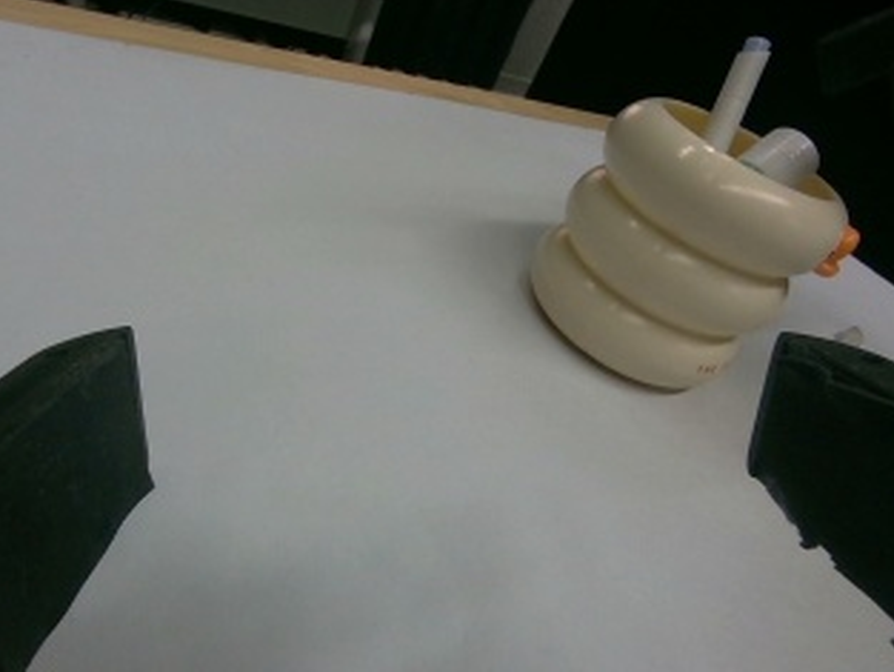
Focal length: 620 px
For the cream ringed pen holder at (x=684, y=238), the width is 9.8 cm.
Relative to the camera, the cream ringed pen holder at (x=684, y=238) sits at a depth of 23.7 cm.
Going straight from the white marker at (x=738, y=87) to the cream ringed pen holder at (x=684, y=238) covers 8.0 cm.
